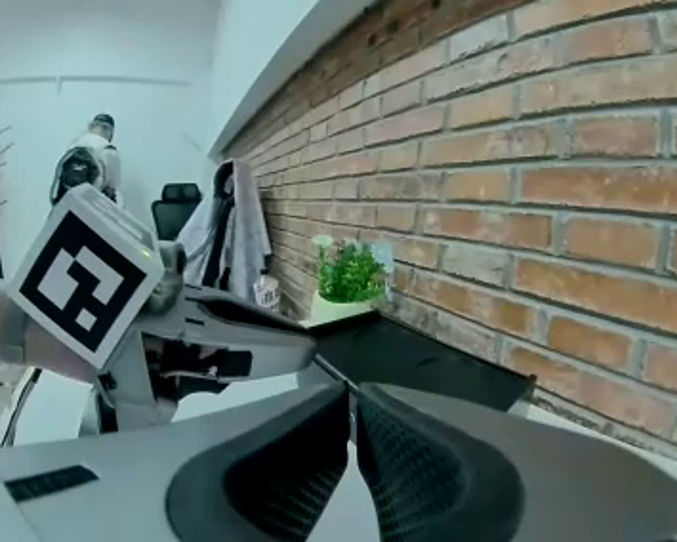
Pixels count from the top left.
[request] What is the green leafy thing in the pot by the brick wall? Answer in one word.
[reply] Plant
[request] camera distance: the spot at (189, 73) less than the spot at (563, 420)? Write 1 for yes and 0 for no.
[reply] 0
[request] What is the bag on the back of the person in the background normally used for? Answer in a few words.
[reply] Carrying belongings
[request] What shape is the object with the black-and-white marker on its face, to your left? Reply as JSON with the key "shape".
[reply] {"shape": "cube"}
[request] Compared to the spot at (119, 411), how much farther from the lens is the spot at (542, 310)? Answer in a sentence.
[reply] Seen from the camera, the spot at (542, 310) lies further off than the spot at (119, 411) by about 6.3 inches.
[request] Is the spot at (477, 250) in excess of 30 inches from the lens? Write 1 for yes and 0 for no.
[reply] 0
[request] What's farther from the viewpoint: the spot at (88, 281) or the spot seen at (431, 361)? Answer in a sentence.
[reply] As for the spot at (88, 281) and the spot seen at (431, 361), the farther away is the spot seen at (431, 361).
